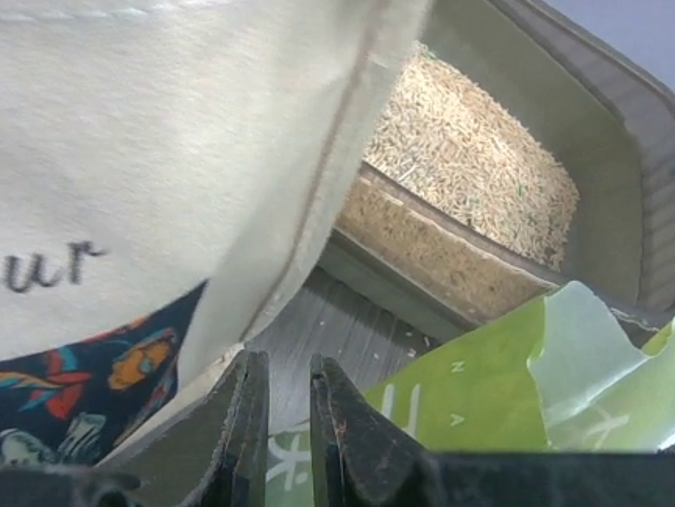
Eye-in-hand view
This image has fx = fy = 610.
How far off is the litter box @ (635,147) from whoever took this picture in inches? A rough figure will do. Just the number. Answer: 20
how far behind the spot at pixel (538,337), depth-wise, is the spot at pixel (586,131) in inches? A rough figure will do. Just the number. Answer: 14
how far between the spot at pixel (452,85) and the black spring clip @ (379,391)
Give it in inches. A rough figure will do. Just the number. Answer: not visible
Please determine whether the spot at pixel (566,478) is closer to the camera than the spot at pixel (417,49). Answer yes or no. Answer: yes
